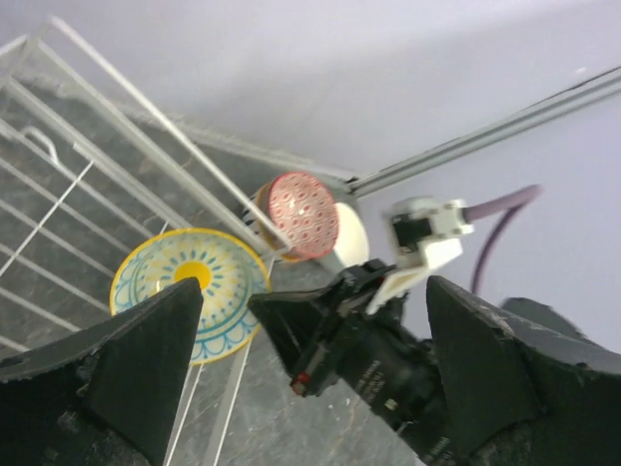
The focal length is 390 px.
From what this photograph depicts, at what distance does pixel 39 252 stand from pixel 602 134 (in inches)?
31.25

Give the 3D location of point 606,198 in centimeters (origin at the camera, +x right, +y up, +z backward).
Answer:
(48.0, 5.7, -61.5)

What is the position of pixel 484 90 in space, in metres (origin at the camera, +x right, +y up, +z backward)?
(0.264, 0.216, -0.581)

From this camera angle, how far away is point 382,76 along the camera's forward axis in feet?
1.583

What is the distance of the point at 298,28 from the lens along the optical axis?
37.5 centimetres

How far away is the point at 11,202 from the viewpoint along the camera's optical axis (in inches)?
12.83

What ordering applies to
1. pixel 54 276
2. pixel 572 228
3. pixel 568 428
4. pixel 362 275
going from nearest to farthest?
pixel 568 428 < pixel 362 275 < pixel 54 276 < pixel 572 228

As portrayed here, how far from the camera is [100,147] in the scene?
40.3cm

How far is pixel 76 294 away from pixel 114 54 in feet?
0.724

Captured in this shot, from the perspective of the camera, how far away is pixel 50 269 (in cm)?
33.3

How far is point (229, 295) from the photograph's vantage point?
0.348 m

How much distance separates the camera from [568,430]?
63mm

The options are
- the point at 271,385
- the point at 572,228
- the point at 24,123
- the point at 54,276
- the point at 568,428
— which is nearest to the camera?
the point at 568,428

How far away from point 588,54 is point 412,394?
0.579 metres

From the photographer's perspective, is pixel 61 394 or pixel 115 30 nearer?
pixel 61 394

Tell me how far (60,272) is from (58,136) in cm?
13.3

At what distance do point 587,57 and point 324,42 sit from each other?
42.1 cm

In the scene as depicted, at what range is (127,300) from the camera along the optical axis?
0.302 meters

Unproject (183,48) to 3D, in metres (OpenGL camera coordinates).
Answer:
(-0.120, 0.174, -0.367)

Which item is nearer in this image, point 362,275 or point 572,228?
point 362,275

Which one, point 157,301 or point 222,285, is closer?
point 157,301

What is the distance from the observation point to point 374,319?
254 millimetres
